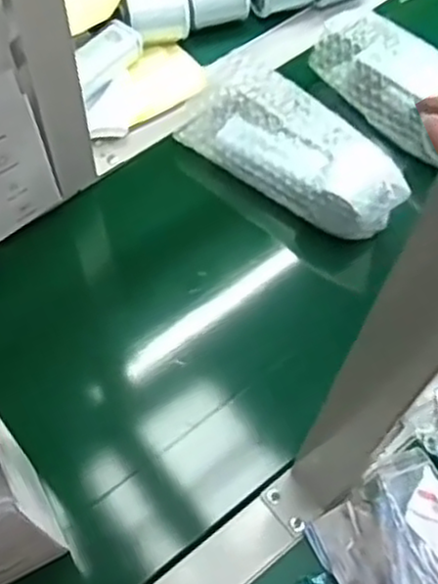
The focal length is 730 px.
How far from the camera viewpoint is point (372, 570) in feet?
1.541

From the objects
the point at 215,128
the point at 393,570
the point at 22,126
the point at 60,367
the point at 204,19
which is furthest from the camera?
the point at 60,367

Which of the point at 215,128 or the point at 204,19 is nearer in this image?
the point at 215,128

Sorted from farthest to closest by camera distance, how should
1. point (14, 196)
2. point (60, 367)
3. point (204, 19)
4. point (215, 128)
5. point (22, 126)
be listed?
point (60, 367) → point (204, 19) → point (215, 128) → point (14, 196) → point (22, 126)

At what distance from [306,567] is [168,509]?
0.701m

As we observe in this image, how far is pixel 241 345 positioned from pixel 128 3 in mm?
542

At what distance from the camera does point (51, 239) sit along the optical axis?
696 mm

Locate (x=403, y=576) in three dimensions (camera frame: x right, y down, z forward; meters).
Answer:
(0.115, 0.178, 0.456)

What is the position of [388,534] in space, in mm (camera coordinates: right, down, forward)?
(108, 154, 463)

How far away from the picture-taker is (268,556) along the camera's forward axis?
0.519 m

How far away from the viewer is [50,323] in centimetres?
79.1

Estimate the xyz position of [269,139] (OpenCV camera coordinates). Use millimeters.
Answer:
(42, -129, 619)

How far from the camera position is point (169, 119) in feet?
2.140

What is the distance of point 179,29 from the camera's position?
0.698 metres

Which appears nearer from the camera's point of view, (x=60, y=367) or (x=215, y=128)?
(x=215, y=128)

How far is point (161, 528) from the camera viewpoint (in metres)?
1.182

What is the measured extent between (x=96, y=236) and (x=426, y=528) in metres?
0.417

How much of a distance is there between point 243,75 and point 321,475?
1.120 feet

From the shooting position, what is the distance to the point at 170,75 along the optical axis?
0.708 metres

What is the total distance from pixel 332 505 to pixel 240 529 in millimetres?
70

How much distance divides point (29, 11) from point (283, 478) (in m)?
0.367

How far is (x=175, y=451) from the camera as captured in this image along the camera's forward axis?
1305mm

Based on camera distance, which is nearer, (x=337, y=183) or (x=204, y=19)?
(x=337, y=183)
